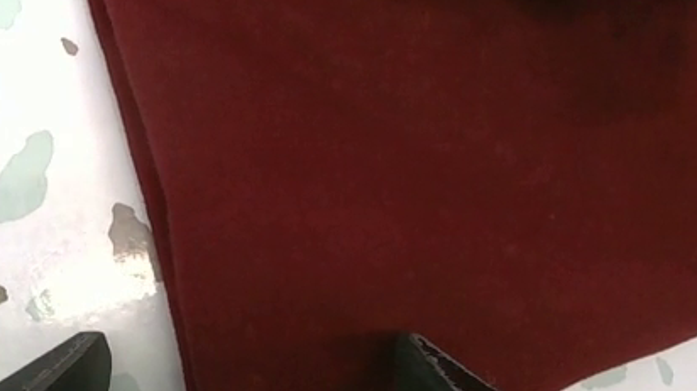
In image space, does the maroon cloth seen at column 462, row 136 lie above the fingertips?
yes
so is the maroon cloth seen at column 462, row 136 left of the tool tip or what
no
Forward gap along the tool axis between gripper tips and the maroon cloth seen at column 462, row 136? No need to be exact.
6 cm
